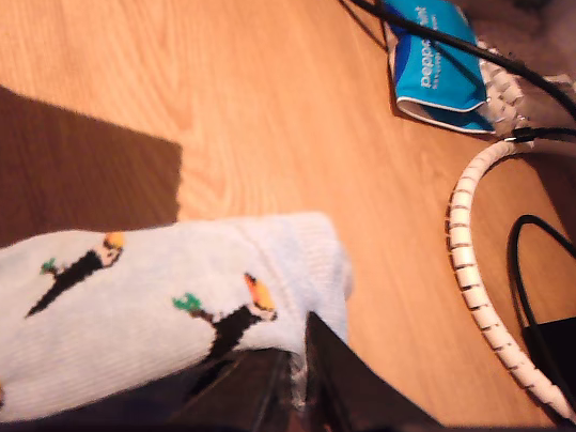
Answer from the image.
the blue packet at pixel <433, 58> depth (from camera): 31.8 cm.
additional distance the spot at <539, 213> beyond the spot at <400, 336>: 9.7 cm.
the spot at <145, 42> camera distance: 25.4 cm.
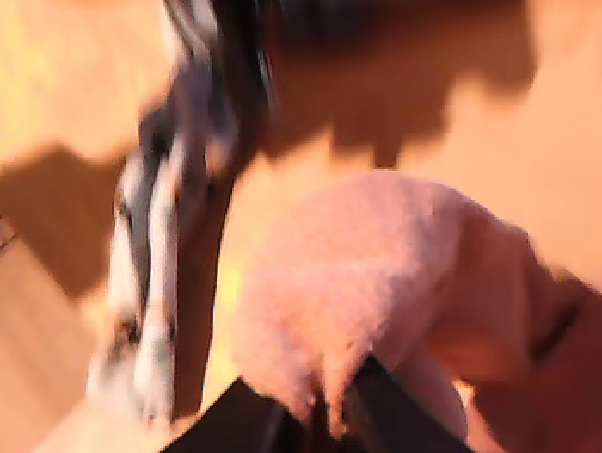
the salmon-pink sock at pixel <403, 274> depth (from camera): 12.5 cm.
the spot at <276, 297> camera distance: 11.3 cm.
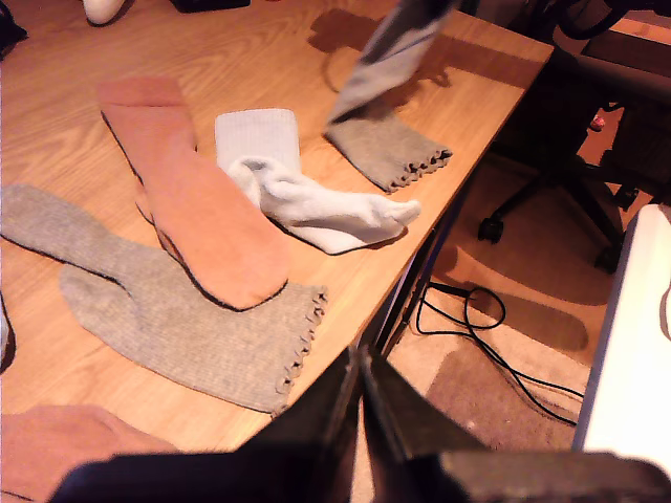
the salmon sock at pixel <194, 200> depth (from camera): 32.5 cm.
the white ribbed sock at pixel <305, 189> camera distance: 33.2 cm.
